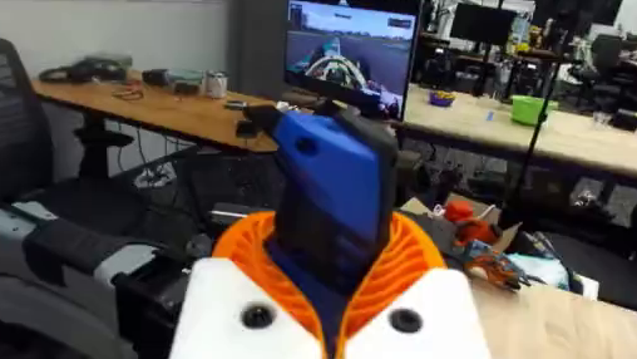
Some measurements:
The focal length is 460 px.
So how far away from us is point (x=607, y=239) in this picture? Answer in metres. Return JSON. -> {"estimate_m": 2.05}
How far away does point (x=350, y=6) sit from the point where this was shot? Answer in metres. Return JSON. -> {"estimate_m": 1.45}
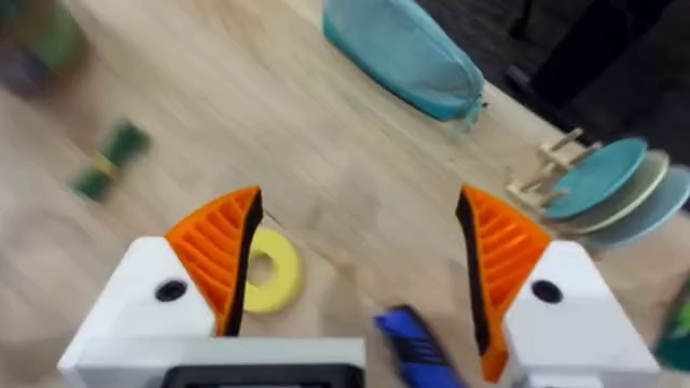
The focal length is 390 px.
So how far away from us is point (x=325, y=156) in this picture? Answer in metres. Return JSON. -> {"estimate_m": 0.50}
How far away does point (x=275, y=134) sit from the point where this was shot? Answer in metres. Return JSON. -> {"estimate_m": 0.51}
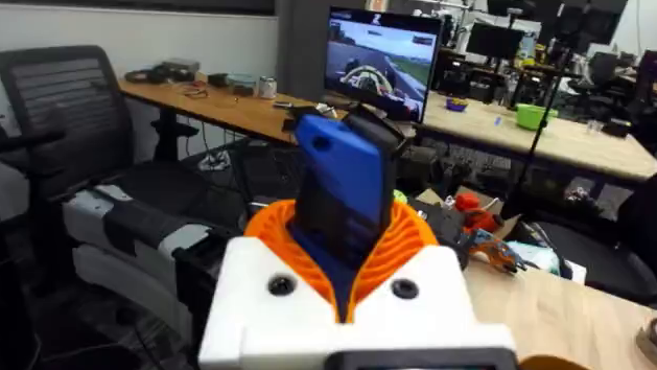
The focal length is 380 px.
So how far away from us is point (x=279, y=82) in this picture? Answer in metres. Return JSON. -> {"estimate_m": 3.24}
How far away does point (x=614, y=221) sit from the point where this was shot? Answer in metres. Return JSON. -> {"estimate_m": 1.96}
